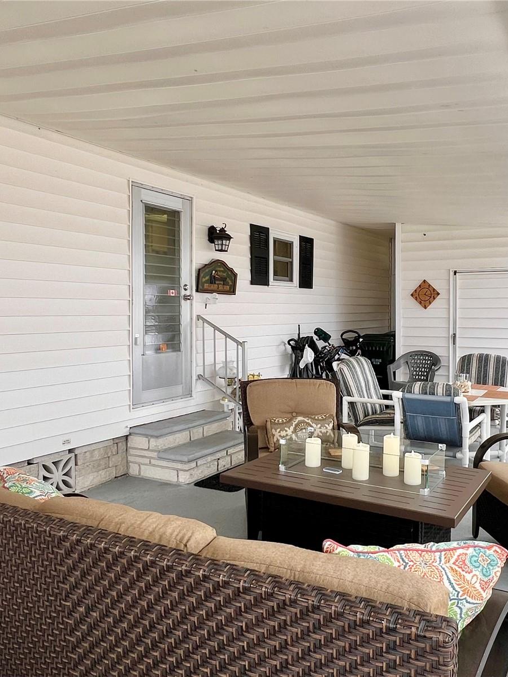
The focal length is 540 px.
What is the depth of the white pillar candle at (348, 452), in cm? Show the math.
Edge pixels: (349, 433), (348, 469)
Physical size ≈ 21.7 cm
Apparent size = √((349 − 348)² + (469 − 433)²) = 36 px
Distance from the camera = focal length × physical size / apparent size = 540 × 21.7 / 36 = 325.5 cm
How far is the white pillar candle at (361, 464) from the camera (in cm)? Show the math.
Edge pixels: (361, 442), (360, 481)
Physical size ≈ 21.8 cm
Apparent size = √((361 − 360)² + (481 − 442)²) = 39 px
Distance from the camera = focal length × physical size / apparent size = 540 × 21.8 / 39 = 301.8 cm
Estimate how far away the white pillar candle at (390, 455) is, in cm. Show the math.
Edge pixels: (392, 434), (390, 477)
Physical size ≈ 24.9 cm
Apparent size = √((392 − 390)² + (477 − 434)²) = 43 px
Distance from the camera = focal length × physical size / apparent size = 540 × 24.9 / 43 = 312.7 cm
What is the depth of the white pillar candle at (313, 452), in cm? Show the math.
Edge pixels: (313, 437), (312, 468)
Physical size ≈ 18.8 cm
Apparent size = √((313 − 312)² + (468 − 437)²) = 31 px
Distance from the camera = focal length × physical size / apparent size = 540 × 18.8 / 31 = 327.5 cm
